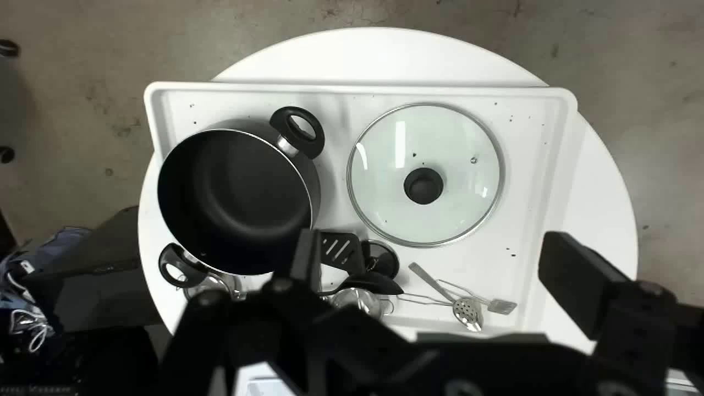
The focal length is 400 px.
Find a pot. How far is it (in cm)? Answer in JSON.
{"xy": [239, 198], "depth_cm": 72.5}
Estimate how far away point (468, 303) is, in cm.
74.0
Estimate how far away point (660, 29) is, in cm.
114.4
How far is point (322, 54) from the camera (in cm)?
59.9
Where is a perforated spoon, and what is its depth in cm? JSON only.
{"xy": [467, 311], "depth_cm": 74.2}
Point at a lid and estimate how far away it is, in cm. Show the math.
Location: (425, 159)
Edges: (366, 223), (482, 126)
Span in the image = √((482 - 366)² + (223 - 126)²) = 151 px
Physical span ≈ 24.8 cm
Distance from the camera = focal length · physical span / span in the image = 400 · 24.8 / 151 = 65.7 cm
